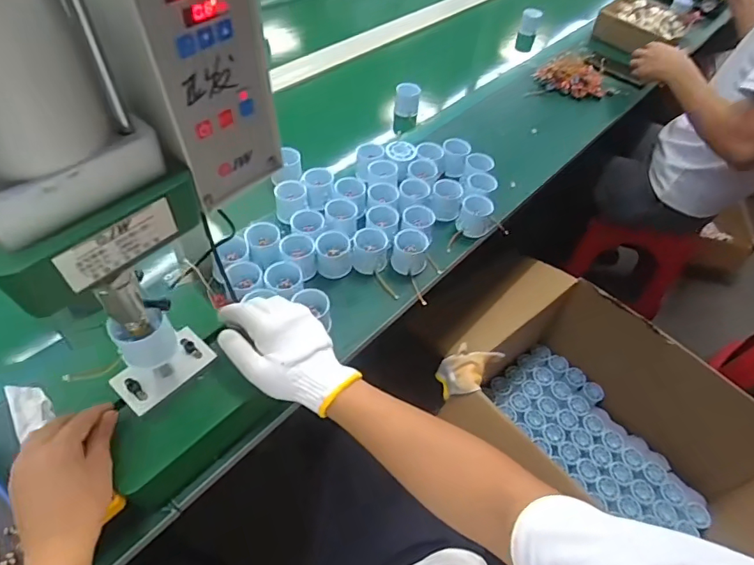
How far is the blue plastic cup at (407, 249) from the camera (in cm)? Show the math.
Edge pixels: (409, 228), (409, 276)
Physical size ≈ 7.5 cm
Size in the image = 276 − 228 = 48 px
Focal length ≈ 480 px
Depth = focal length × physical size ÷ size in the image = 480 × 7.5 ÷ 48 = 75.0 cm
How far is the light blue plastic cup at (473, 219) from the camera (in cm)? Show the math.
Edge pixels: (476, 194), (476, 238)
Physical size ≈ 7.6 cm
Size in the image = 238 − 194 = 44 px
Depth = focal length × physical size ÷ size in the image = 480 × 7.6 ÷ 44 = 82.9 cm
